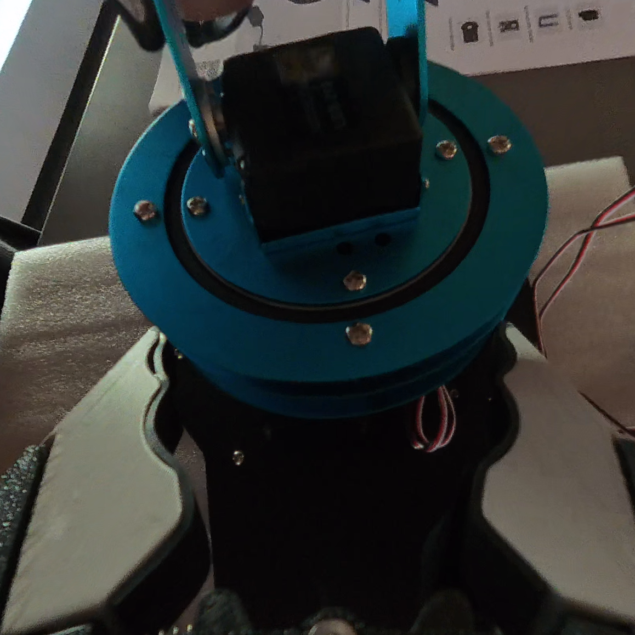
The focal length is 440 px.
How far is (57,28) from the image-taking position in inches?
77.85

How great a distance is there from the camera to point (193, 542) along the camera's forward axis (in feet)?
0.225

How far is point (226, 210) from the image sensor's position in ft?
0.399

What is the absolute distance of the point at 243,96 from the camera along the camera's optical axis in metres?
0.111

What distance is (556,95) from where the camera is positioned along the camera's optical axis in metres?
0.237

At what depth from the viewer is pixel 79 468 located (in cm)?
7.9

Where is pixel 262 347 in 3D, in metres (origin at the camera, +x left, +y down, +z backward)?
(0.012, 0.008, -0.101)

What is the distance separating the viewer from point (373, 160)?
10.1cm

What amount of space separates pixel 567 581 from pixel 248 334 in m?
0.076

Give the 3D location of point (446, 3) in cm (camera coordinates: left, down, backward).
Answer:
(-7.8, -18.4, -28.2)

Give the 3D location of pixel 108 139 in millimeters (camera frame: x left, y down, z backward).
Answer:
(126, -105, -289)

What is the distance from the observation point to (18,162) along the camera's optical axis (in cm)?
175.0

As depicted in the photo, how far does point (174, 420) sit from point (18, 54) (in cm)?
223.6

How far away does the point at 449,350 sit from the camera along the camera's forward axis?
10.0cm

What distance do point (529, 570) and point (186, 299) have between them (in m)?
0.090
